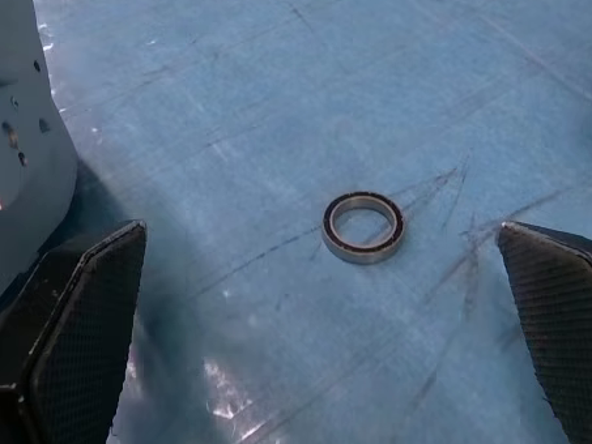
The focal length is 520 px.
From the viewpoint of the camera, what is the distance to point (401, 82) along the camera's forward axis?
6.66 inches

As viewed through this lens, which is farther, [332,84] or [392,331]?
[332,84]

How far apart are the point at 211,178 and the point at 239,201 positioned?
0.012m

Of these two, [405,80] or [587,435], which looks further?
[405,80]

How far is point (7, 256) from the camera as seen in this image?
10.8 cm

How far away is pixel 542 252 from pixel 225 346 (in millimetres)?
66

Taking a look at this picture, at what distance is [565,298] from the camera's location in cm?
8.3

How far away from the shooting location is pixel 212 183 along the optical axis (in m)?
0.144

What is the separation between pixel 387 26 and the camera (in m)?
0.191

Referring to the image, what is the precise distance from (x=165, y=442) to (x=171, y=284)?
0.036 meters

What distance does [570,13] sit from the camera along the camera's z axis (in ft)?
0.635

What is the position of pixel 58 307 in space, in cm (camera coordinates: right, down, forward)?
(-3.0, 1.1, 6.4)

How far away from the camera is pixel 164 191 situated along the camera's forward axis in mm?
143

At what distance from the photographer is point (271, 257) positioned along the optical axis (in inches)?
5.05

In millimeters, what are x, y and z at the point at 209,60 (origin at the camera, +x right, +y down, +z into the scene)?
(-31, -58, 180)

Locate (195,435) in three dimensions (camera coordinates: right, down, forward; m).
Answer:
(-0.020, 0.042, 0.103)

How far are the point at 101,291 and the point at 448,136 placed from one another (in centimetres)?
11.3

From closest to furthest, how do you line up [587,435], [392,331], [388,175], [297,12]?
[587,435]
[392,331]
[388,175]
[297,12]

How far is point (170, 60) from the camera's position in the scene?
0.594ft

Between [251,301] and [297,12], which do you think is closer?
[251,301]

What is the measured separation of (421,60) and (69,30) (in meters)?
0.137

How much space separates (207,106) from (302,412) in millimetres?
100

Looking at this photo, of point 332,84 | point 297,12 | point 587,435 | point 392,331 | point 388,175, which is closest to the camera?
point 587,435
